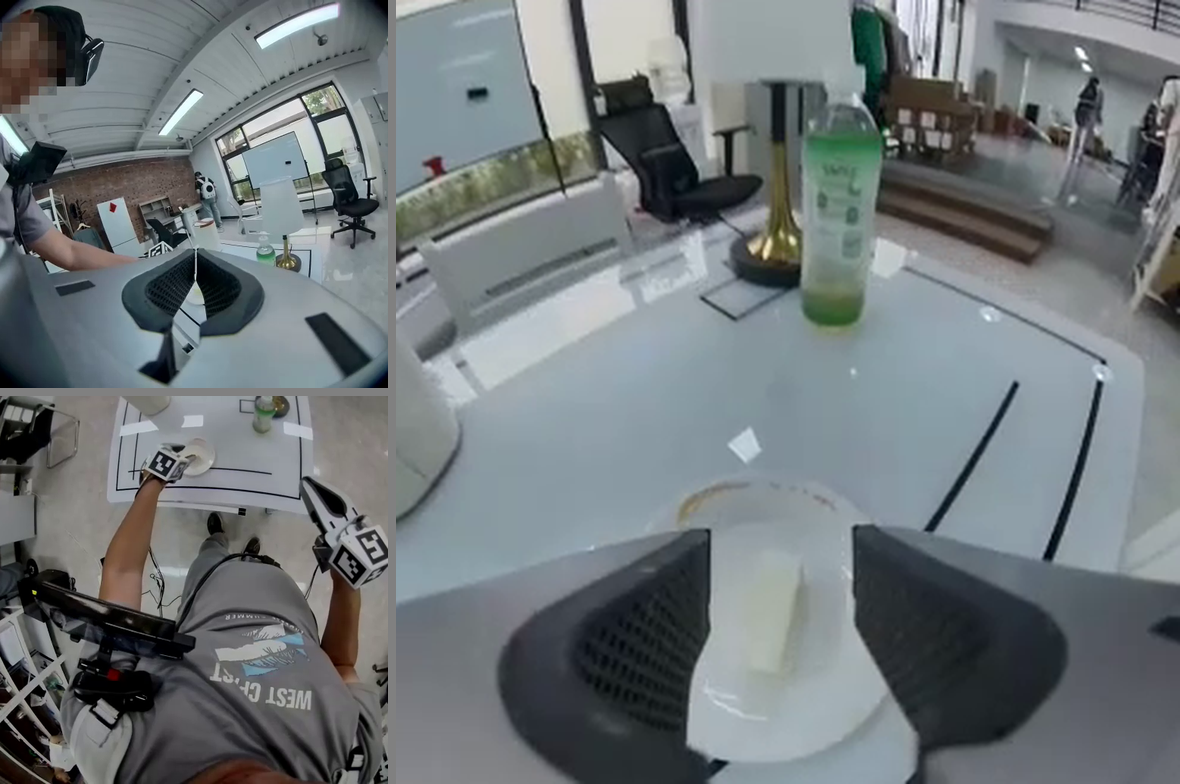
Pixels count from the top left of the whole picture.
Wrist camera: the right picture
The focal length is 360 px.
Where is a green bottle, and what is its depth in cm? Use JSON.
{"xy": [838, 216], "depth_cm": 28.3}
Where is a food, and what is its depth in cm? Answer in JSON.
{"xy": [769, 608], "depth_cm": 17.0}
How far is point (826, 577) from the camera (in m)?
0.189
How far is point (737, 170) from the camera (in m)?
2.908
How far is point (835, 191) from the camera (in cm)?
27.0
